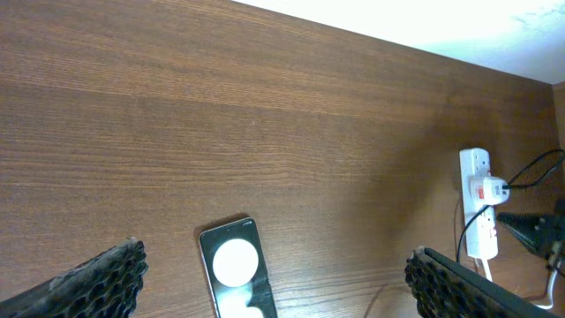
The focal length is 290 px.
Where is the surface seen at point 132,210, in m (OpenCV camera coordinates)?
(-0.165, 0.056, 0.313)

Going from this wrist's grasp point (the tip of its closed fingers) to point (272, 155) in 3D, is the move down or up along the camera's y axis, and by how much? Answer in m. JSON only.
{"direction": "up", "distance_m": 0.040}

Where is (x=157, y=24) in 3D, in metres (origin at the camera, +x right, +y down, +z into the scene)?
(-0.152, -0.164, 0.346)

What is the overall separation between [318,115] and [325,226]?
164 mm

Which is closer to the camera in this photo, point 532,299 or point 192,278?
point 192,278

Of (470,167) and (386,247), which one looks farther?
(470,167)

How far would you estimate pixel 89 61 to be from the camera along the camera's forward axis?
311mm

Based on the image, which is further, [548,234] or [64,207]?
[548,234]

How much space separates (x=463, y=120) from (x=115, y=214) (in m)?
0.627

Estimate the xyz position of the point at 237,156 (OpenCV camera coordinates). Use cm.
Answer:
(-5.9, -0.4, 37.0)

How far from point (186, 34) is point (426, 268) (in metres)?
0.371

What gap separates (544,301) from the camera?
2.077 feet

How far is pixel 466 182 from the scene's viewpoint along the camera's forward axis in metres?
0.548

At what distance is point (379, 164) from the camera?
47.0 centimetres

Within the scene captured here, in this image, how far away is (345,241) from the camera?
42.6cm

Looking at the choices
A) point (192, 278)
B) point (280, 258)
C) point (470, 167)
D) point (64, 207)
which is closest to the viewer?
point (64, 207)

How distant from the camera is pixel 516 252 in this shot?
2.003ft

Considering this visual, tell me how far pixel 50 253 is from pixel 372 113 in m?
0.457

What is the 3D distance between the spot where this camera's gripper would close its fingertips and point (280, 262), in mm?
301

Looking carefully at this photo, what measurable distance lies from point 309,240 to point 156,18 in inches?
13.66

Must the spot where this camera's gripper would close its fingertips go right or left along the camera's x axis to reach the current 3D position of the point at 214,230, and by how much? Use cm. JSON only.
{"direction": "left", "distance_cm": 8.1}

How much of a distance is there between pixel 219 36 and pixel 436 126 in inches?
16.61

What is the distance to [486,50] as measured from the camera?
0.564m

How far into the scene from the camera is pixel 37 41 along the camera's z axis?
29.3 centimetres

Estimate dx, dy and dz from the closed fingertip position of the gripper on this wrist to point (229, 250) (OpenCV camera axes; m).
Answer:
(-0.064, 0.076, 0.252)

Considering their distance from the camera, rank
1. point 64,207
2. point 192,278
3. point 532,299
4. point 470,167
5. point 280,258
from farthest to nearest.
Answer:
point 532,299 → point 470,167 → point 280,258 → point 192,278 → point 64,207

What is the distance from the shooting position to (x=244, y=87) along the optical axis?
0.385 metres
